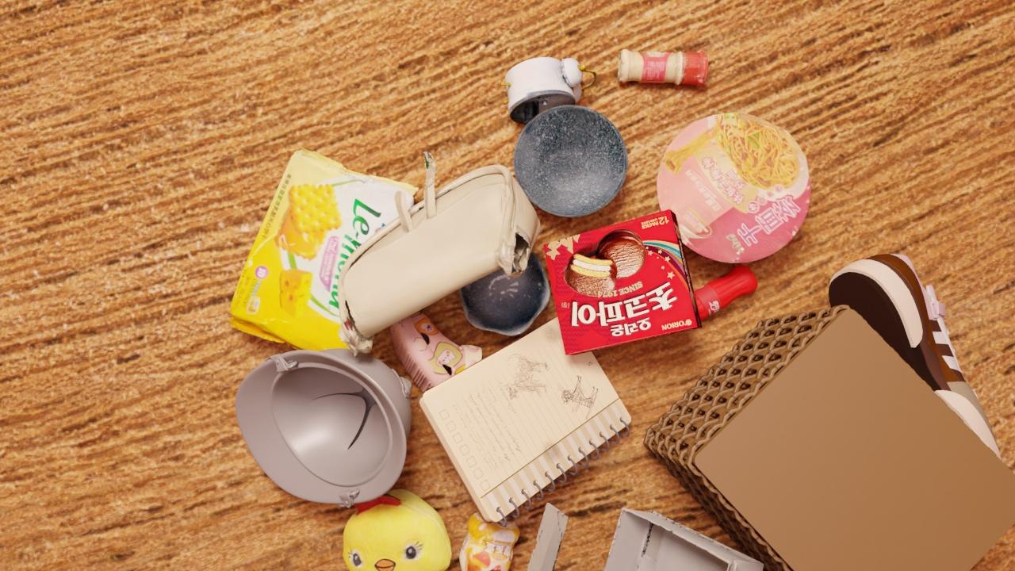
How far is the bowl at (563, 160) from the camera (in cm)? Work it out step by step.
Edge pixels: (513, 160), (627, 160)
Physical span: about 14.0 cm
Span in the image = 627 - 513 = 114 px
Focal length: about 730 px
Depth = focal length * physical span / span in the image = 730 * 14.0 / 114 = 89.6 cm
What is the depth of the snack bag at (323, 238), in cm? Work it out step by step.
Edge pixels: (354, 171), (281, 343)
Physical span: about 22.6 cm
Span in the image = sqrt((354 - 281)^2 + (343 - 171)^2) = 187 px
Depth = focal length * physical span / span in the image = 730 * 22.6 / 187 = 88.2 cm
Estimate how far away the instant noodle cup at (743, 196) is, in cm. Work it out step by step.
Edge pixels: (656, 186), (810, 186)
Physical span: about 18.6 cm
Span in the image = 810 - 656 = 154 px
Depth = focal length * physical span / span in the image = 730 * 18.6 / 154 = 88.2 cm
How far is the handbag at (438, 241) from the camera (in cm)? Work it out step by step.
Edge pixels: (339, 314), (536, 211)
Physical span: about 23.8 cm
Span in the image = sqrt((536 - 339)^2 + (314 - 211)^2) = 222 px
Depth = focal length * physical span / span in the image = 730 * 23.8 / 222 = 78.3 cm
